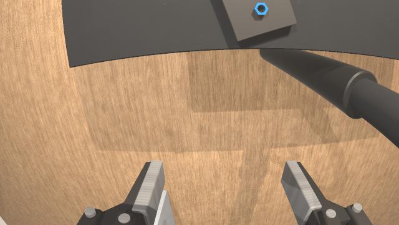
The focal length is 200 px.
Prompt: Tell me the distance from the camera to the point at (136, 87). [millimetres]
Response: 994

Prompt: If I'm looking through this camera, how far away is the nut at (263, 6) in millimetres?
Response: 224

Prompt: The box at (256, 23) from the nut at (263, 6), distance in millimetres?
Response: 26

Prompt: How far is the box at (256, 23) from me, looking through this camera in millimetres?
Response: 240

Prompt: distance camera the point at (328, 16)
[millimetres]
Response: 240

Prompt: how far behind the point at (219, 77), depth-wise, is the point at (171, 213) in millimetres?
Response: 360

